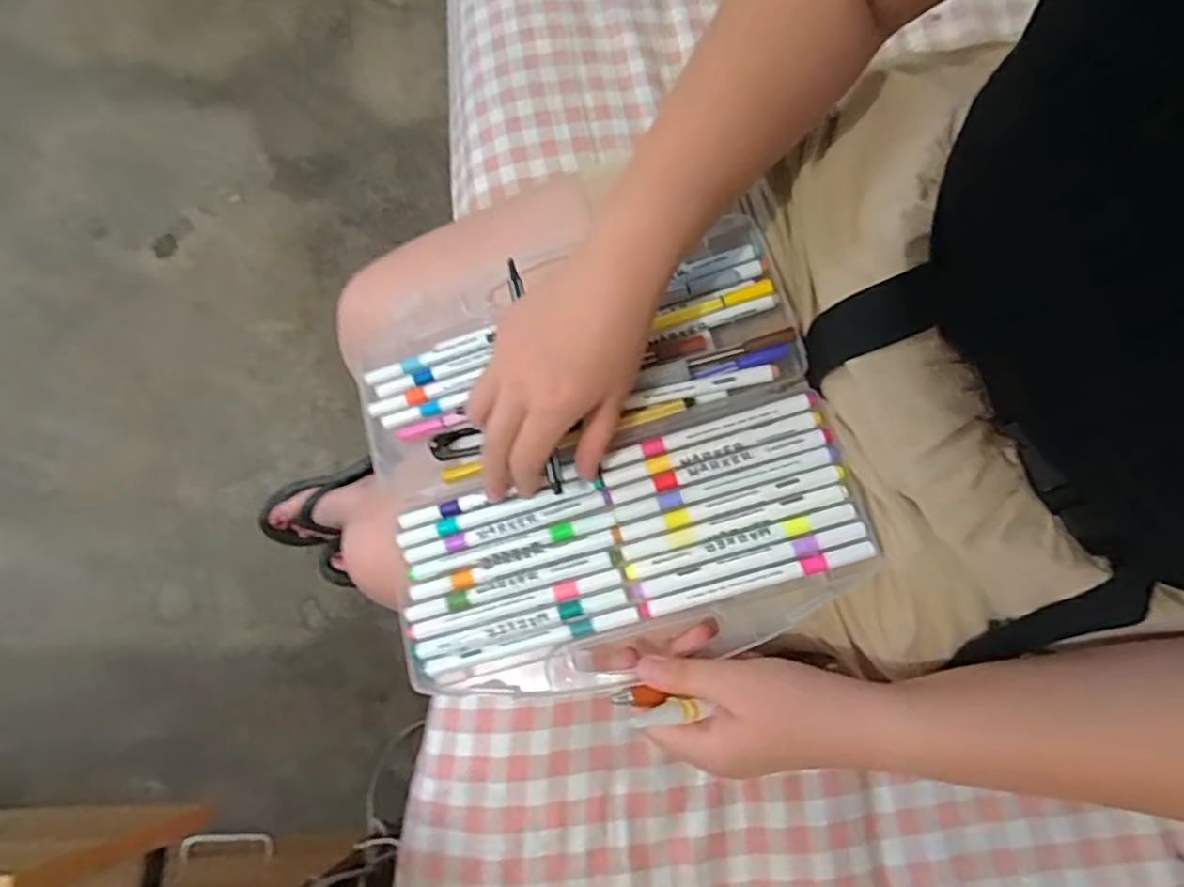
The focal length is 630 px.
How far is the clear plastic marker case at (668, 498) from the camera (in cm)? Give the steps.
Edges: (398, 614), (845, 469)
Real size ≈ 29.3 cm
Size in pixels = √((845 - 398)² + (614 - 469)²) = 470 px
Depth = focal length · real size / size in pixels = 630 · 29.3 / 470 = 39.3 cm
